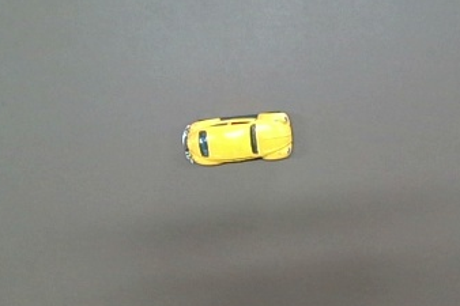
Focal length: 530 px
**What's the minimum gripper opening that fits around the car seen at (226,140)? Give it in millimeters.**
around 45 millimeters

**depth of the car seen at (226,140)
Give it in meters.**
around 0.520 meters

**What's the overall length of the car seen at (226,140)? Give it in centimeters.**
around 10.9 centimeters

